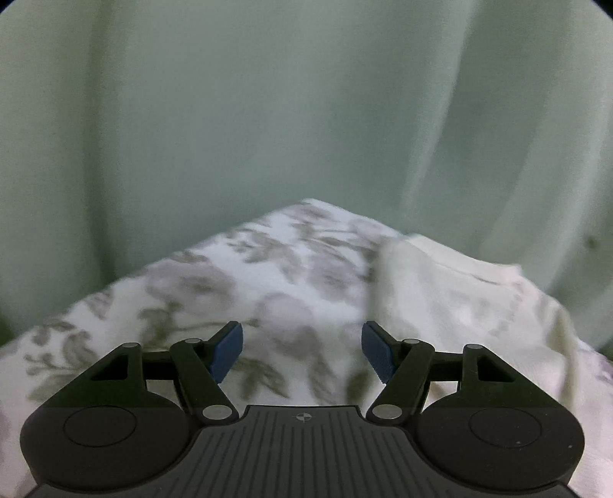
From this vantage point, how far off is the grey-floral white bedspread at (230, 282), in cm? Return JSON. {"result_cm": 24.1}
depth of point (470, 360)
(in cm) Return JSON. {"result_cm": 7.9}
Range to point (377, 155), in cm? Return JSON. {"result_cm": 35.0}
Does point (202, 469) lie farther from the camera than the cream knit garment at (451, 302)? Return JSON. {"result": false}
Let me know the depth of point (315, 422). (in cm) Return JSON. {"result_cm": 5.5}
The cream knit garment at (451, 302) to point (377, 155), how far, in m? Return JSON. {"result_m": 0.207}
